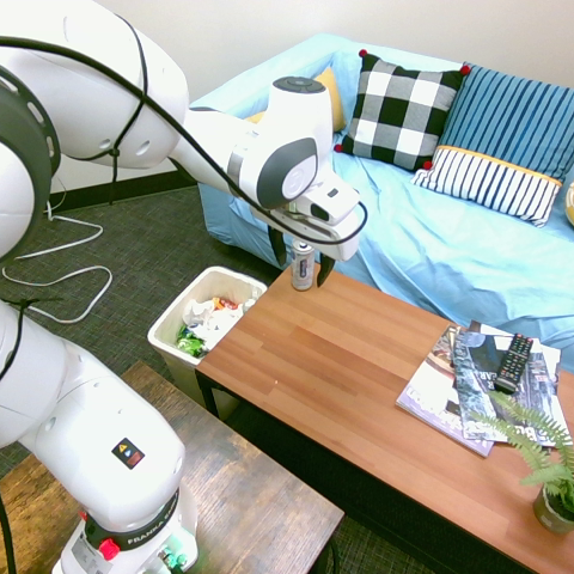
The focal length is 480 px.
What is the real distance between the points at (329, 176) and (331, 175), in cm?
1.9
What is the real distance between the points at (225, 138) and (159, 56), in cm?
22.7
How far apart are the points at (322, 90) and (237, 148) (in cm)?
13.2
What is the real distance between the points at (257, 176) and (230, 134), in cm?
7.0
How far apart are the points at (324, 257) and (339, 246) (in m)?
0.06
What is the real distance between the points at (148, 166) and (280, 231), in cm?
42.7
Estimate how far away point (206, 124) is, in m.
0.60
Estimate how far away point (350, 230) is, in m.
0.71
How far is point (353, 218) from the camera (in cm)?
70.7
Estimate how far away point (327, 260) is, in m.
0.78
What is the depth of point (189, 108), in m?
0.39
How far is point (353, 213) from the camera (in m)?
0.71
